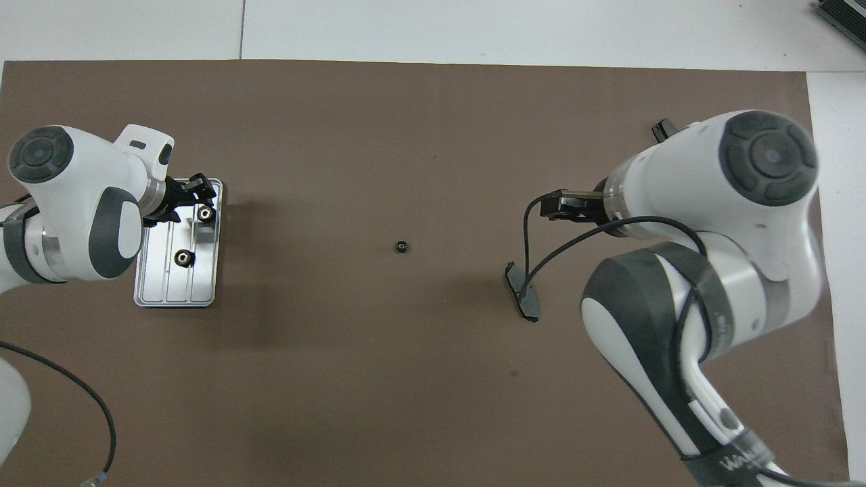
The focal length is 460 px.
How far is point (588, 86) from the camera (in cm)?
92.8
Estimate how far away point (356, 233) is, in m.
0.88
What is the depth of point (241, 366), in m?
0.84
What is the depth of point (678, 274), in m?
0.35
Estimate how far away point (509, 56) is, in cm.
93.5
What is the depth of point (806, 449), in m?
0.83
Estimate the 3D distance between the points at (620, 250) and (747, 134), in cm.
58.2
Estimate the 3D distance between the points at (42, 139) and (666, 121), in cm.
98.4
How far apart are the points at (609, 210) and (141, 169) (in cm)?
59.7
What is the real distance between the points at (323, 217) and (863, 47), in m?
1.14
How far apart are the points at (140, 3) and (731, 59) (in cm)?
120.8
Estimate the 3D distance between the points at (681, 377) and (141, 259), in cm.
89.3
